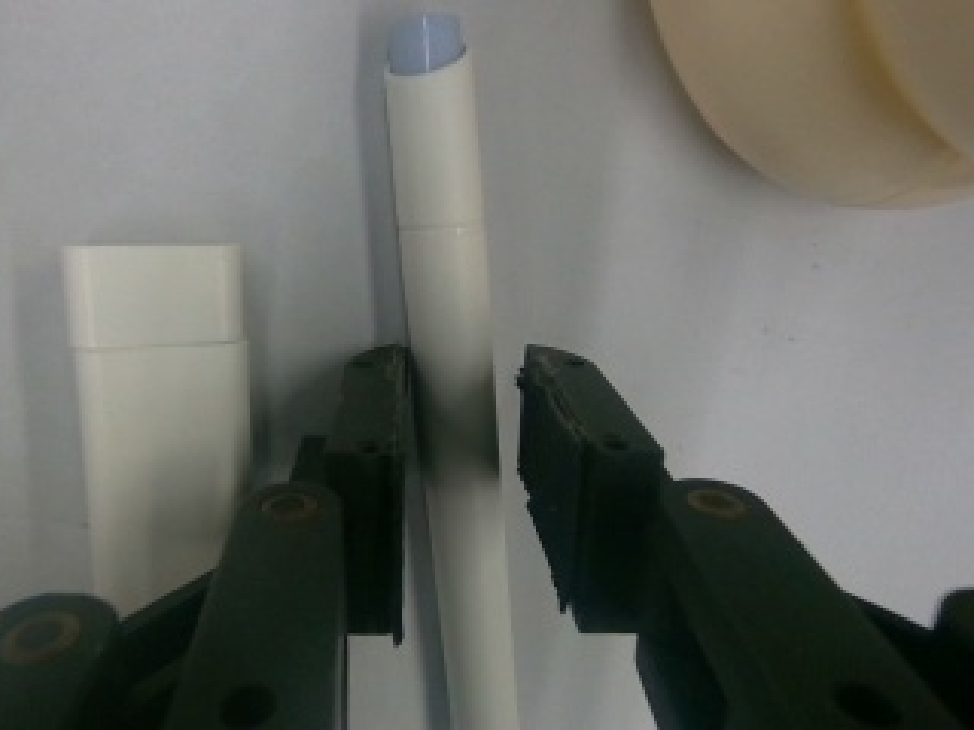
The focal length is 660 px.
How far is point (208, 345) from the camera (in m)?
0.078
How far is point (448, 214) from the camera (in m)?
0.095
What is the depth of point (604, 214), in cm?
11.6
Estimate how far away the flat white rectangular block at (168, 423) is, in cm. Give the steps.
Actual size ≈ 1.9 cm
Endpoints: (79, 430), (249, 417)
Size in the image = sqrt((249 - 79)^2 + (430 - 417)^2) = 170 px
Distance from the camera = focal length * actual size / size in the image = 660 * 1.9 / 170 = 7.4 cm
